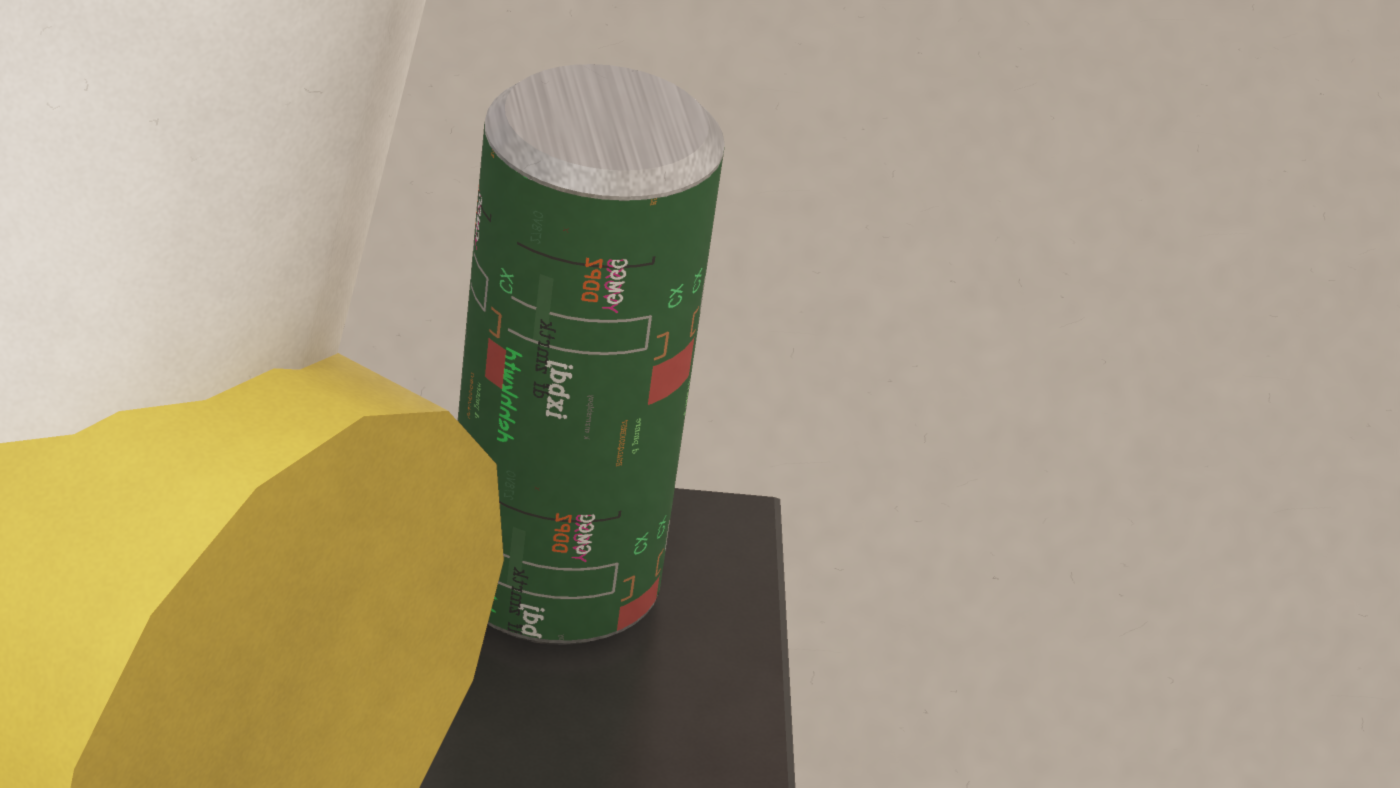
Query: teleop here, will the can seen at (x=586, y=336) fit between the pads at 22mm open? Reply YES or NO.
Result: NO
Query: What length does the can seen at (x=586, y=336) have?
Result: 139mm
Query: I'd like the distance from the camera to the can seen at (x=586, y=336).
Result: 643mm
